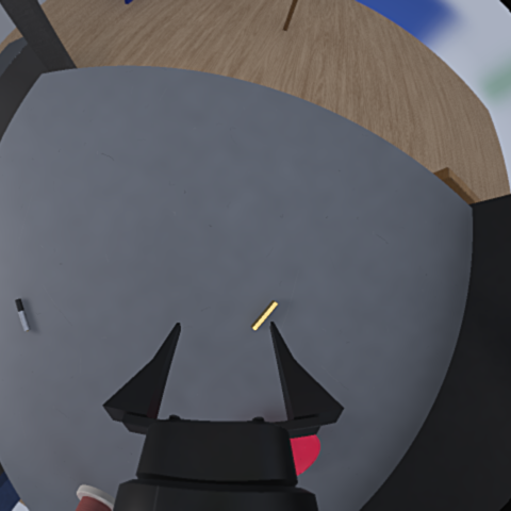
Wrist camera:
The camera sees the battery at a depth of 192 mm.
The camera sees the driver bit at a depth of 230 mm.
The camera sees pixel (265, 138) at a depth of 247 mm.
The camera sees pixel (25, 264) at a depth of 203 mm.
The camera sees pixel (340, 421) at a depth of 243 mm.
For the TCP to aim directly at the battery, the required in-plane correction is 278 mm left and 34 mm down.
